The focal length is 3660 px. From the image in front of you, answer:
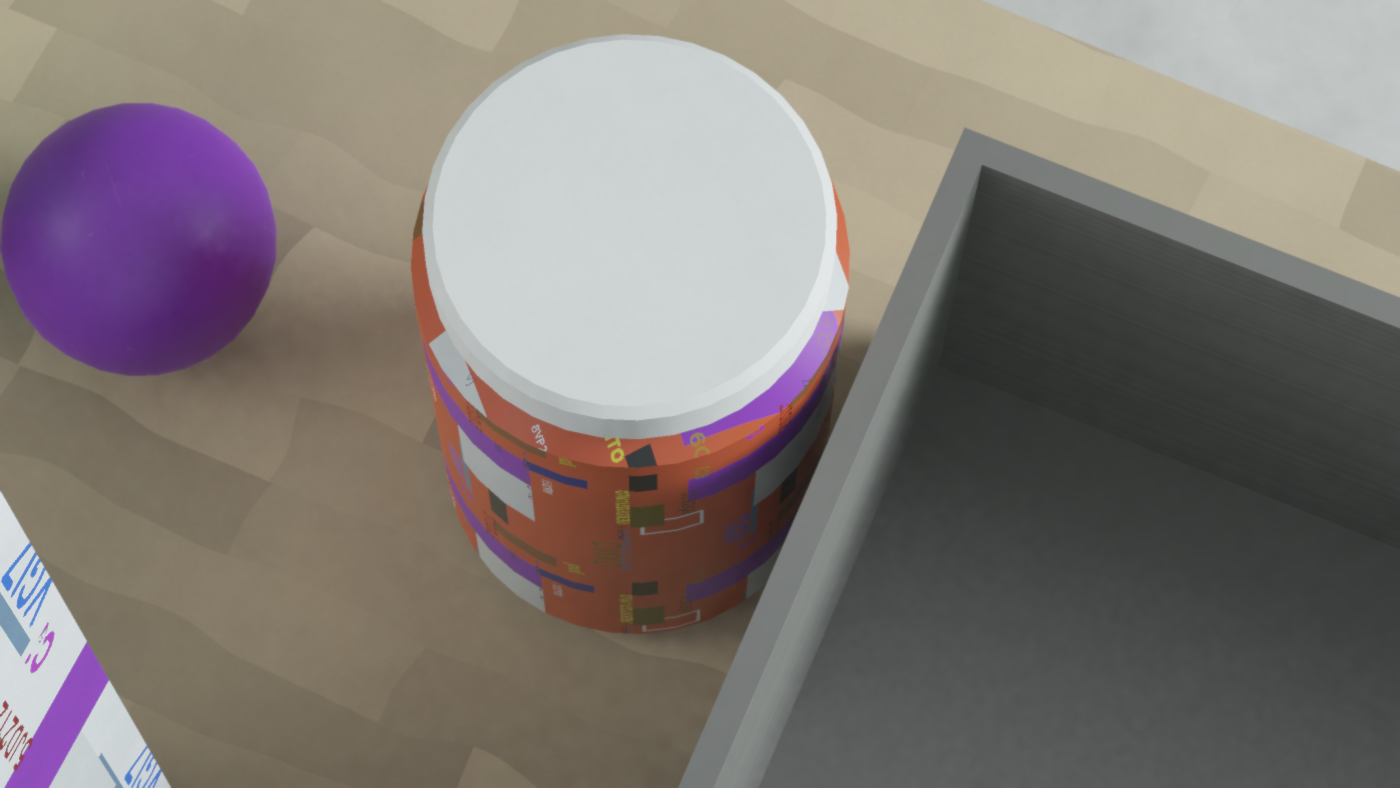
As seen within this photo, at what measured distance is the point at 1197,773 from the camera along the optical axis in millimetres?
787

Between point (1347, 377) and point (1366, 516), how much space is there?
0.243 feet

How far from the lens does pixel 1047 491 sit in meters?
0.807

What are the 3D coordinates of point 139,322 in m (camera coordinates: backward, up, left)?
(-0.772, 0.015, 0.118)

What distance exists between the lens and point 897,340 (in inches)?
27.31

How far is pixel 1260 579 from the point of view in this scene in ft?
2.628

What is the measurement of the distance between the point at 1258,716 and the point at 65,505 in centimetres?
26.5

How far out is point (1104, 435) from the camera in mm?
811

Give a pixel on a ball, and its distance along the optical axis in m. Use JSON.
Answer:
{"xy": [138, 239], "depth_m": 0.766}

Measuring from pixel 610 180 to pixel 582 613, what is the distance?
136mm

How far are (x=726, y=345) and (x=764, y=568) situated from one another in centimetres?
12.5

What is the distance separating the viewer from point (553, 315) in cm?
66.9

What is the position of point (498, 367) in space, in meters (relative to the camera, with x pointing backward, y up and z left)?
(-0.666, 0.005, 0.037)

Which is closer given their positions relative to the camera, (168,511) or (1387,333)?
(1387,333)

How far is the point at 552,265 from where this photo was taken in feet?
2.204

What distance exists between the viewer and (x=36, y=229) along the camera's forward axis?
772 millimetres

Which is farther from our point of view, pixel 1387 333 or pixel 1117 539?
pixel 1117 539
